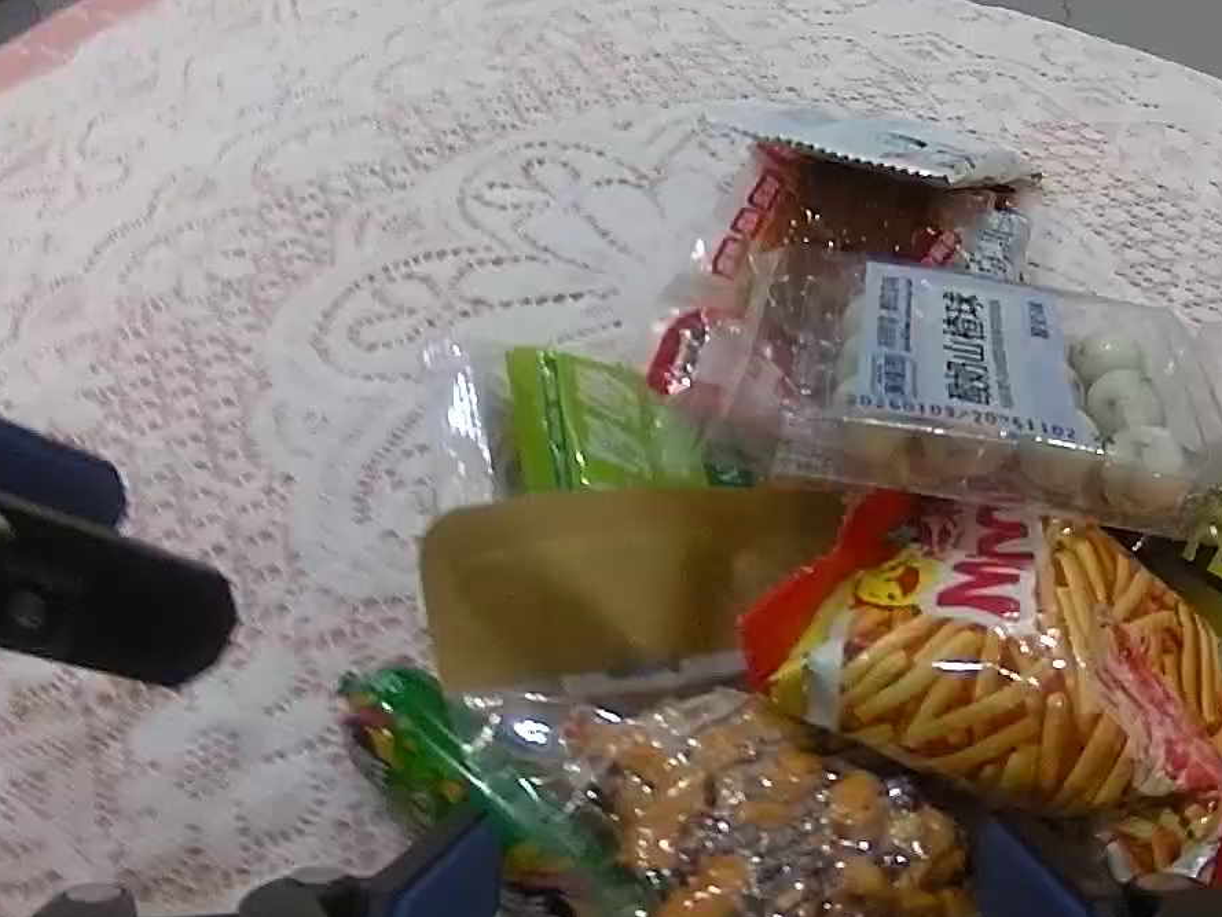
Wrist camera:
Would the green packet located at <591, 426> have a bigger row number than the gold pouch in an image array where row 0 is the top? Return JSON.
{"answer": "no"}
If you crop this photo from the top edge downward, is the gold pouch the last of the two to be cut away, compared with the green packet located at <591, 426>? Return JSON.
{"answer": "yes"}
